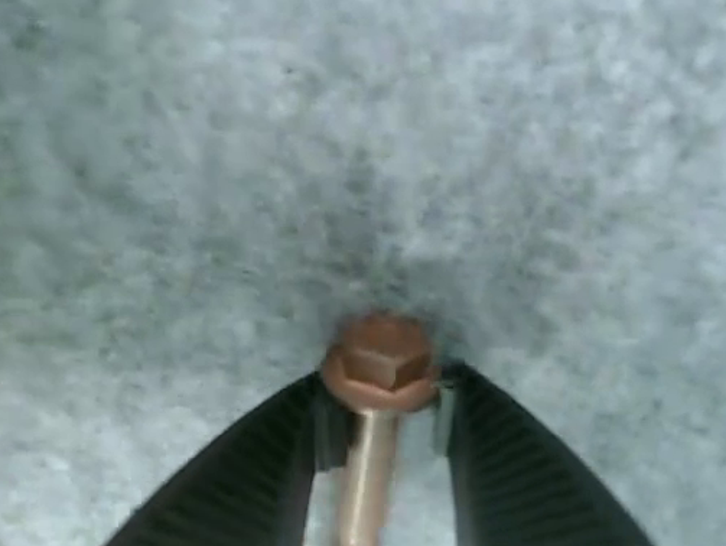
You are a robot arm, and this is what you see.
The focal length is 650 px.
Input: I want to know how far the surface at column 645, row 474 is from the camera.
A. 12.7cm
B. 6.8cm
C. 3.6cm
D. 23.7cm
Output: A
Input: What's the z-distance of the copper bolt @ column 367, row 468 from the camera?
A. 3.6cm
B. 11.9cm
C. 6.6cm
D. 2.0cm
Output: B
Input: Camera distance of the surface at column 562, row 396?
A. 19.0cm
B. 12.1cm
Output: B
